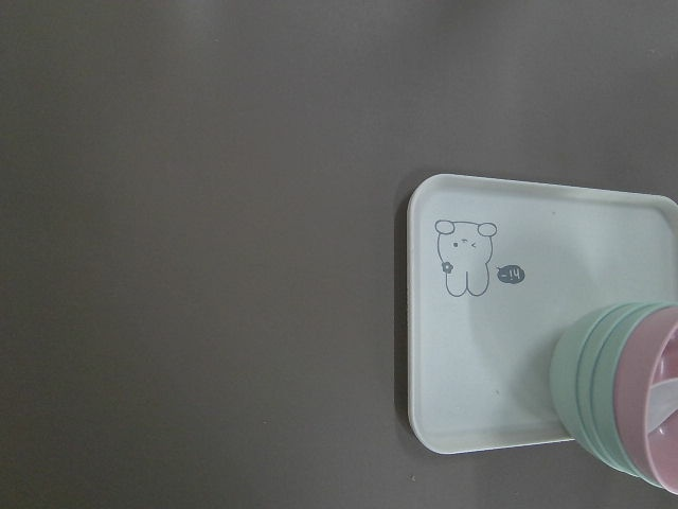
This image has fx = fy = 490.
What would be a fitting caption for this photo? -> Pastel stacked cups or bowls on a pale tray with a cute cartoon print.
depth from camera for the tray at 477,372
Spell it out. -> forty-one centimetres
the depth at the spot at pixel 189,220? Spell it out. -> thirty-four centimetres
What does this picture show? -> A white tray with a cartoon animal design sits on a plain grey-brown surface, with a stack of pale green and pink cups or bowls at its lower right.
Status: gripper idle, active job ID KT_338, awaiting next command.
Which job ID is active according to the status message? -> KT_338
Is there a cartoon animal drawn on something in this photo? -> Yes, a simple cartoon animal is drawn on it.
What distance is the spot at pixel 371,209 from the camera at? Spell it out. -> thirty-nine centimetres
